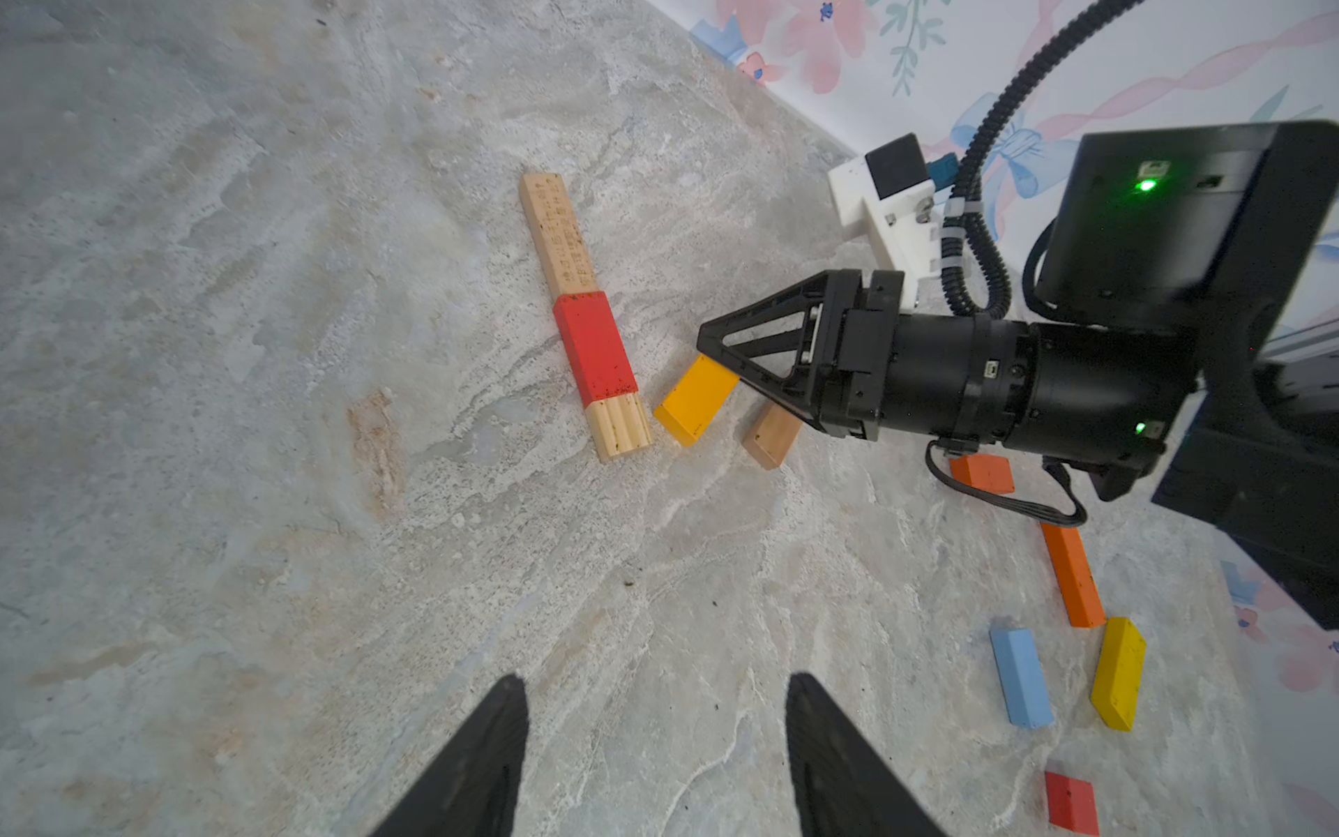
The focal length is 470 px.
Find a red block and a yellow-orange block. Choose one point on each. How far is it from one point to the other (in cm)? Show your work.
Red block: at (583, 315), depth ≈ 26.0 cm
Yellow-orange block: at (621, 428), depth ≈ 25.1 cm
Gap across the image ≈ 6.3 cm
Depth gap = 26.0 - 25.1 = 0.9 cm
Total distance = sqrt(gap across the image^2 + depth gap^2) = sqrt(6.3^2 + 0.9^2) = 6.4 cm
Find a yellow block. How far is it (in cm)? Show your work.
Position in the image: (1123, 643)
Opposite edges: (1109, 726), (1128, 619)
Apparent size = sqrt((1128 - 1109)^2 + (726 - 619)^2) = 109 px
Physical size ≈ 9.1 cm
Depth = focal length * physical size / apparent size = 470 * 9.1 / 109 = 39.2 cm
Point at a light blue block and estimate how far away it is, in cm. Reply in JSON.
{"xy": [1015, 649], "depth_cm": 34.2}
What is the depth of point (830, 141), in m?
0.453
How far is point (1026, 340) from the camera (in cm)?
20.5
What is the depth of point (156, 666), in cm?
16.4
